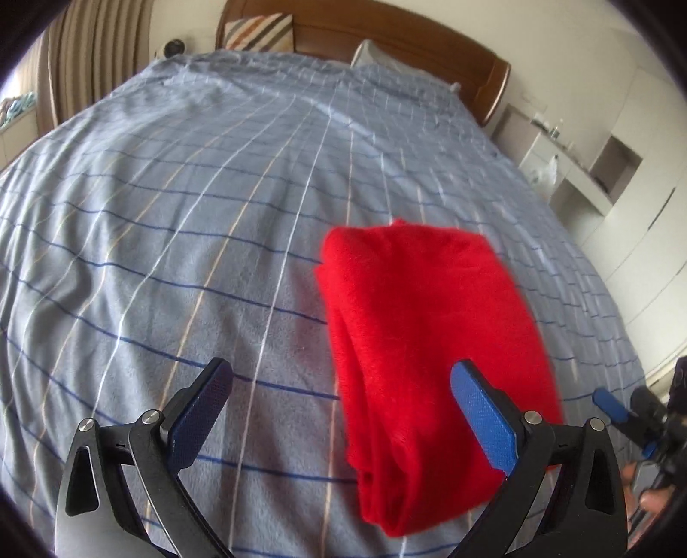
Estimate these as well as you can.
| depth to the point at <278, 404> | 0.133 m. |
| far object the folded red garment at pixel <430, 334> vs the checked bedspread at pixel <180, 222> | The checked bedspread. |
| the checked bedspread at pixel <180, 222> to the folded red garment at pixel <430, 334> dist | 0.210 m. |
| the point at <186, 141> distance from lens | 0.272 m. |
| the point at <189, 436> / the point at <278, 404> distance | 0.074 m. |
| depth reading for the point at <337, 323> | 0.163 m. |
| further back: the point at <189, 436> or the point at <269, 345> | The point at <269, 345>. |
